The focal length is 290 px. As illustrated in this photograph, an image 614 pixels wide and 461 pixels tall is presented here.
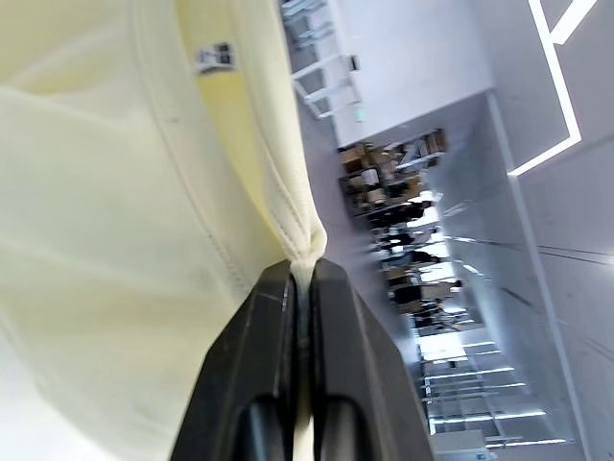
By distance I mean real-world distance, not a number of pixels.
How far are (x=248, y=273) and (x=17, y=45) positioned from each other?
20.0 centimetres

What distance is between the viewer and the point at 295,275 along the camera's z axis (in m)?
0.076

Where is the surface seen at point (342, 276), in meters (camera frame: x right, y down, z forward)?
(0.009, 0.008, 0.074)

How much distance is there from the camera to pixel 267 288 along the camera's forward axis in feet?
0.234

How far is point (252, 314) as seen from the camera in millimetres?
66

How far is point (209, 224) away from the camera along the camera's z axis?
95 millimetres

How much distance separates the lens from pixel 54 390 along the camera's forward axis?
0.158 meters

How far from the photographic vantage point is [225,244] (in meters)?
0.094

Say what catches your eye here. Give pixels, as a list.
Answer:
- small label (214, 57)
- T-shirt (115, 221)

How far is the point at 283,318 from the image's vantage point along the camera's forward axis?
0.064 meters

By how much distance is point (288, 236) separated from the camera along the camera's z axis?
0.259ft

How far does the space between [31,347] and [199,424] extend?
169 millimetres

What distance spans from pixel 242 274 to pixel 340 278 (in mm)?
34

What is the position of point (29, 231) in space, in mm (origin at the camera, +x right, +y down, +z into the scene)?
(-142, -7, 148)
